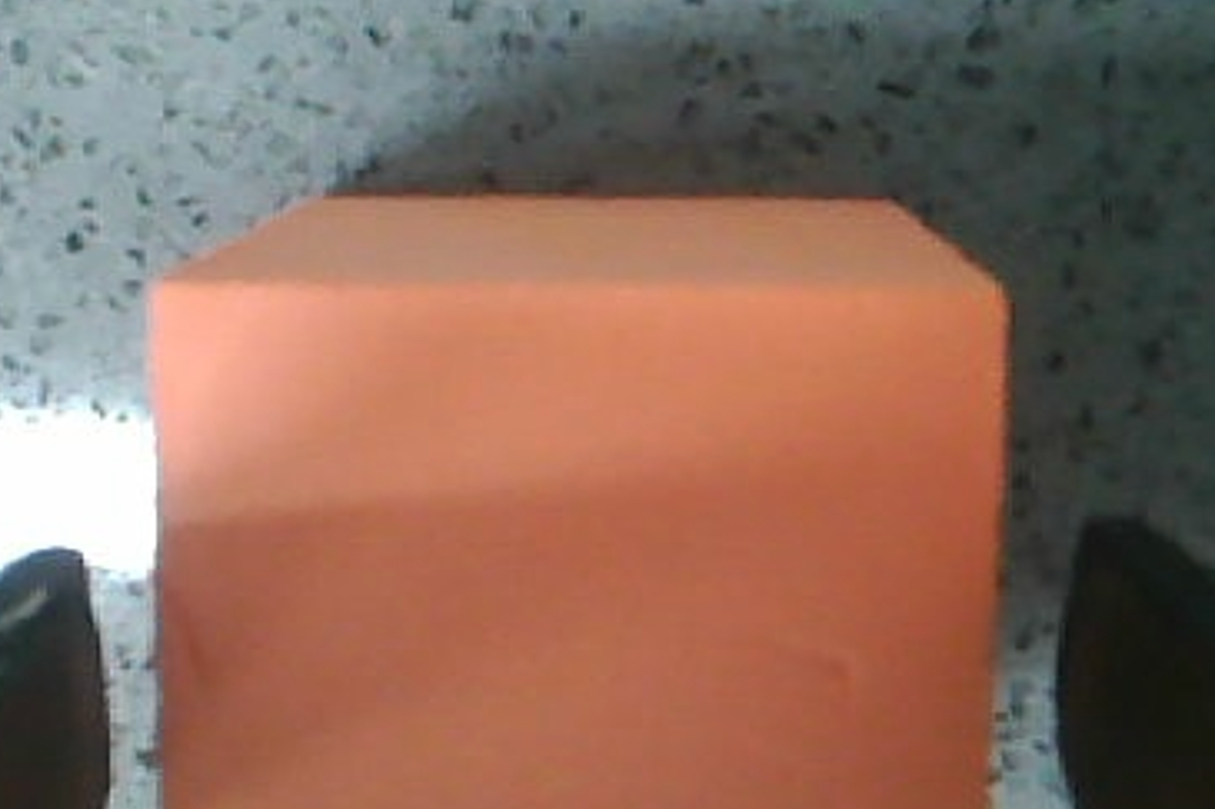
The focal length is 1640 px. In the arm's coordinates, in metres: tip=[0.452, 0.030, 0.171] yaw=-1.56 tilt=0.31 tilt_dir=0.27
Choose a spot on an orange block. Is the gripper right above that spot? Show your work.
Orange block: at (577, 514)
Where the gripper would land: (621, 656)
Offset right in the image ≈ -0.003 m
Offset up in the image ≈ 0.010 m
Image right, in the arm's axes = (cos(yaw), sin(yaw)) = (cos(-1.56), sin(-1.56)) = (0.011, -1.000)
Image up, in the arm's axes = (-sin(yaw), cos(yaw)) = (1.000, 0.011)
Move = offset right × image right + offset up × image up = -0.003 × (0.011, -1.000) + 0.010 × (1.000, 0.011) = (0.010, 0.003) m
New position = tip + move = (0.452, 0.030) + (0.010, 0.003) = (0.462, 0.033) m
Distance to move = √(0.010² + 0.003²) = 0.010 m
Lined up (within 0.02 m)? 0.010 < 0.02, so yes
